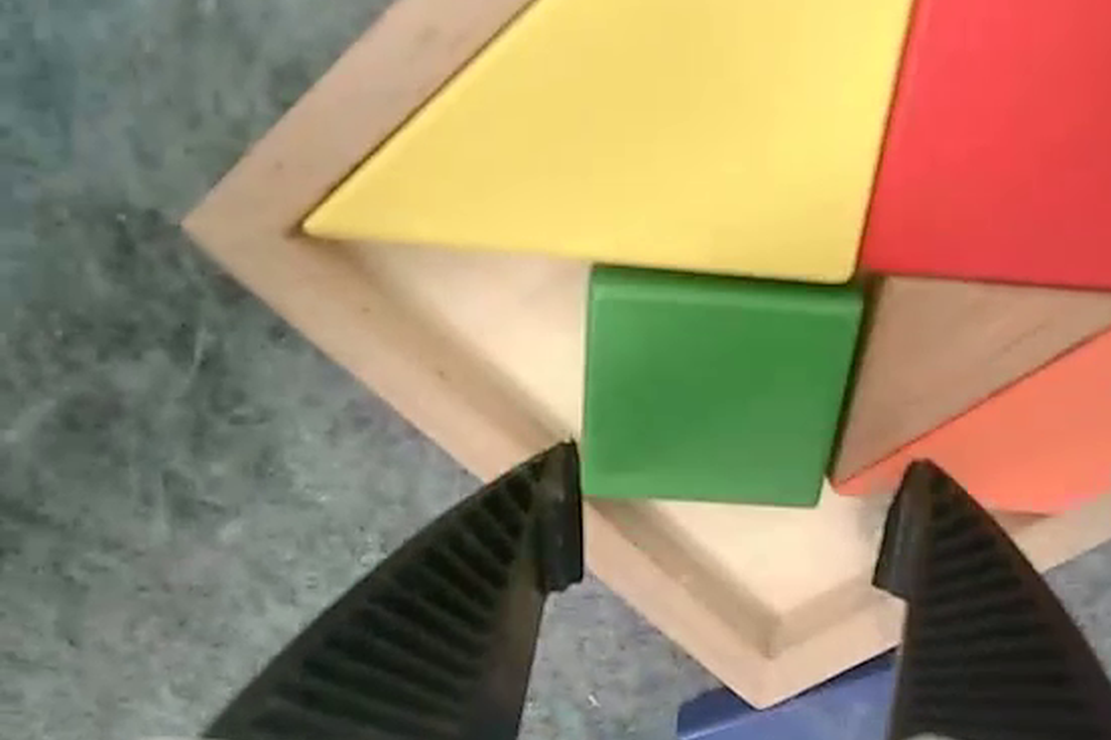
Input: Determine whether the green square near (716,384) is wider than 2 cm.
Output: Yes
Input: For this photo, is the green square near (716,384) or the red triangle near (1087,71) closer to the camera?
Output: The red triangle is nearer the lens.
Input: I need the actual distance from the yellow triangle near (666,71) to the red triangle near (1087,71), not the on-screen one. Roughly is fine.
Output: Roughly 5 cm.
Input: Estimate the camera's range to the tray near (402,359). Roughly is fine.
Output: I'd estimate 12 cm.
